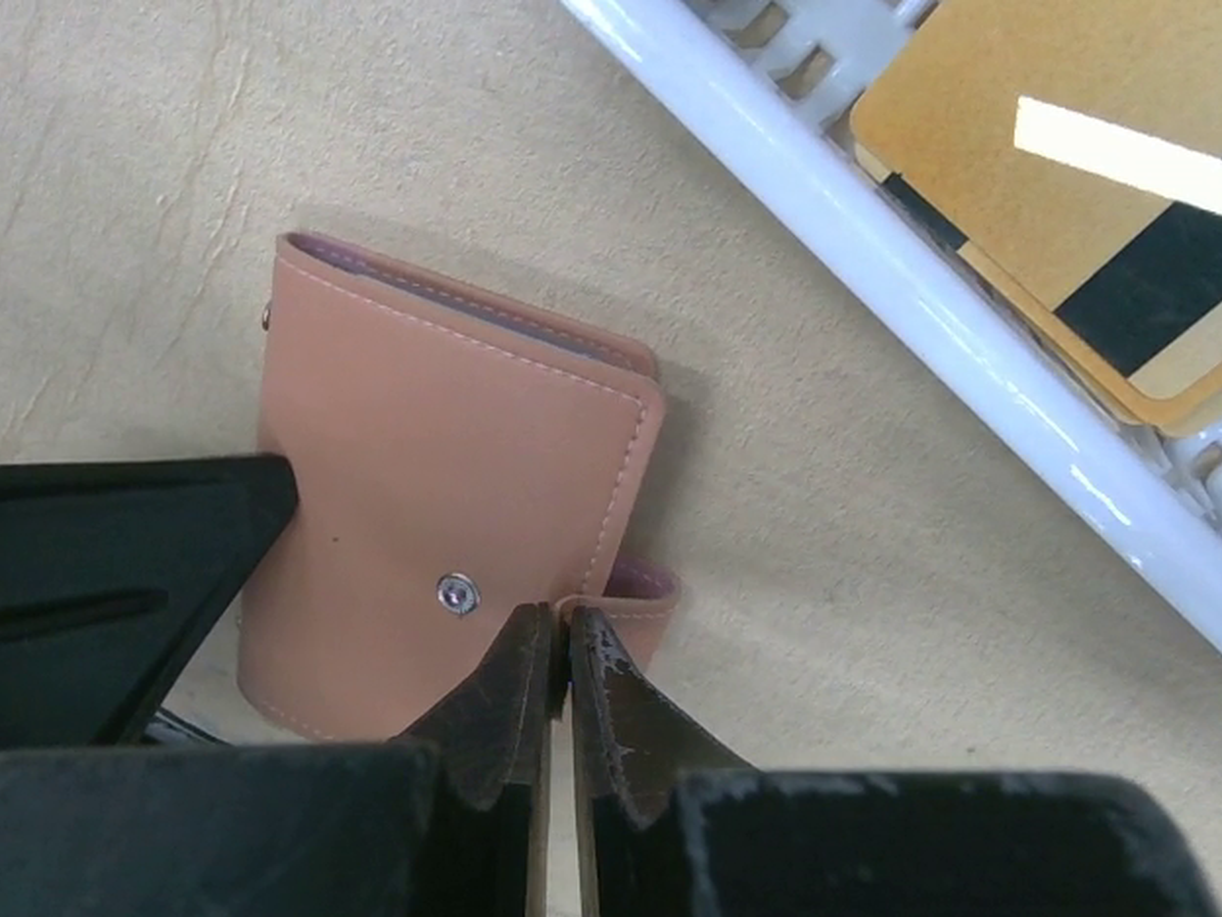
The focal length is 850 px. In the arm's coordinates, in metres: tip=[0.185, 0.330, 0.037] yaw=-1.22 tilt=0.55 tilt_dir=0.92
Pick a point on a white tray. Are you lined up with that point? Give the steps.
White tray: at (1156, 508)
Going straight down, the gripper lands at: (602, 575)
Gap right in the picture ≈ 0.078 m
Gap up in the picture ≈ 0.039 m
Picture right, in the arm's axes = (cos(yaw), sin(yaw)) = (cos(-1.22), sin(-1.22)) = (0.344, -0.939)
Picture up, in the arm's axes = (-sin(yaw), cos(yaw)) = (0.939, 0.344)
Move = gap right * picture right + gap up * picture up = 0.078 * (0.344, -0.939) + 0.039 * (0.939, 0.344) = (0.063, -0.060) m
Target = tip + move = (0.185, 0.330) + (0.063, -0.060) = (0.248, 0.270) m
Length of the move = sqrt(0.063^2 + (-0.060)^2) = 0.087 m
Lined up (within 0.02 m)? 0.087 >= 0.02, so no
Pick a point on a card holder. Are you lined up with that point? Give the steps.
Card holder: at (465, 412)
Going straight down, the gripper lands at: (602, 575)
Gap right in the picture ≈ -0.022 m
Gap up in the picture ≈ 0.036 m
Picture right, in the arm's axes = (cos(yaw), sin(yaw)) = (cos(-1.22), sin(-1.22)) = (0.344, -0.939)
Picture up, in the arm's axes = (-sin(yaw), cos(yaw)) = (0.939, 0.344)
Move = gap right * picture right + gap up * picture up = -0.022 * (0.344, -0.939) + 0.036 * (0.939, 0.344) = (0.026, 0.033) m
Target = tip + move = (0.185, 0.330) + (0.026, 0.033) = (0.211, 0.363) m
Length of the move = sqrt(0.026^2 + 0.033^2) = 0.042 m
Lined up (within 0.02 m)? 0.042 >= 0.02, so no
